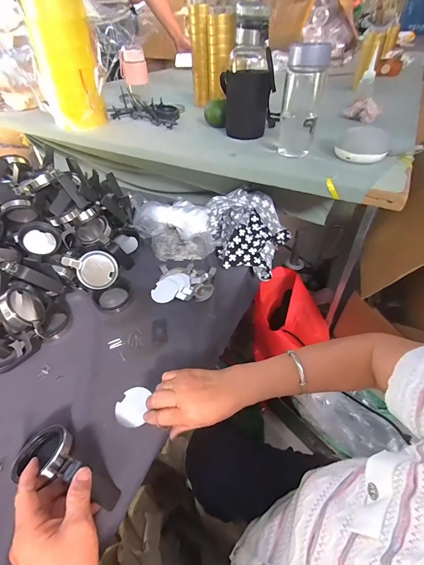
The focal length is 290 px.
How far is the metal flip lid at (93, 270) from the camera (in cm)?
53.1
